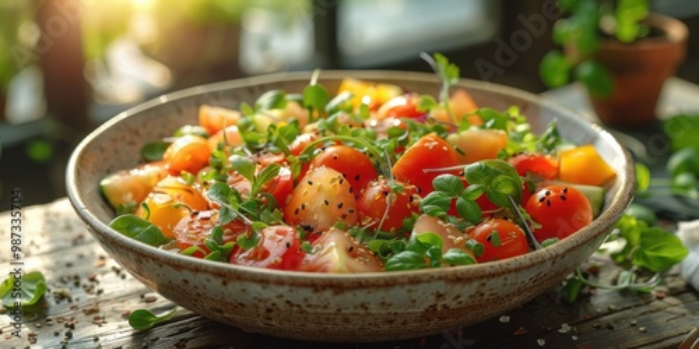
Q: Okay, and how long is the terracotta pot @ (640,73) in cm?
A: The longest measurement of the terracotta pot @ (640,73) is around 8.9 centimetres.
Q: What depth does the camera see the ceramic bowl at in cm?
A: The image puts the ceramic bowl at a depth of 63.7 centimetres.
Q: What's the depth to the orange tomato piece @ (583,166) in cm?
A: Seen from the camera, the orange tomato piece @ (583,166) lies at a depth of 76.7 centimetres.
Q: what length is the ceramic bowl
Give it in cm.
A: Measured along its longest side, the ceramic bowl is about 23.0 centimetres.
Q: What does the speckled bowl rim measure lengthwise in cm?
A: The longest visible dimension of the speckled bowl rim is 25.2 centimetres.
